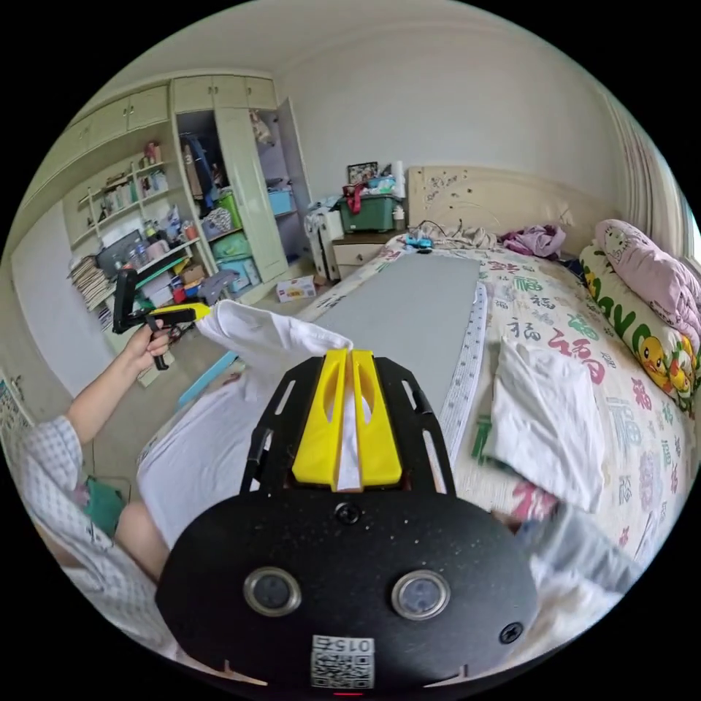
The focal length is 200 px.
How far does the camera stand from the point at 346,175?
1.558 metres

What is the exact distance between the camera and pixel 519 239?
101.3 centimetres

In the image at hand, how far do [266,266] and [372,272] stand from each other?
1.572 meters

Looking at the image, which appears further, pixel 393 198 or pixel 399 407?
pixel 393 198

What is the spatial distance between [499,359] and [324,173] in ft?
7.646

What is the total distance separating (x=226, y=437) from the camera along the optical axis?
0.353 metres

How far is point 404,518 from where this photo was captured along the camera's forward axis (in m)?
0.042

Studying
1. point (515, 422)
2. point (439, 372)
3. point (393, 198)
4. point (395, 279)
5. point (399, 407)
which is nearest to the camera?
point (399, 407)

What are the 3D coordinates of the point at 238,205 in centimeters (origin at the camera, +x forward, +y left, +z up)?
(148.8, 107.5, 142.8)

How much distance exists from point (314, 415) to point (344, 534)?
1.77 inches

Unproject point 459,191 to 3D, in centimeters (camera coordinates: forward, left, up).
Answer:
(118.2, -86.6, 129.0)

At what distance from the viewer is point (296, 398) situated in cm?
8.4

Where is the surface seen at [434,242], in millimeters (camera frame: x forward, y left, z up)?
(1175, -558, 745)

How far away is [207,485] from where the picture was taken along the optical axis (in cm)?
27.7

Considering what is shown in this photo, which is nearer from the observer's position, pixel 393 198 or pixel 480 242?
pixel 480 242

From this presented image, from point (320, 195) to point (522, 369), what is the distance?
7.770 ft

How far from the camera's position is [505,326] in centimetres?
49.0

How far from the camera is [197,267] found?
58.03 inches

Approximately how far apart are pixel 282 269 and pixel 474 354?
7.474ft

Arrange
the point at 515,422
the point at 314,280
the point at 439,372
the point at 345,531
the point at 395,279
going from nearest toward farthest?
the point at 345,531 < the point at 515,422 < the point at 439,372 < the point at 395,279 < the point at 314,280

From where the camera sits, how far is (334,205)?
1.509 meters

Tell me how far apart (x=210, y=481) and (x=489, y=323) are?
77.0 centimetres

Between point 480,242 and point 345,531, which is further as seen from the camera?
point 480,242
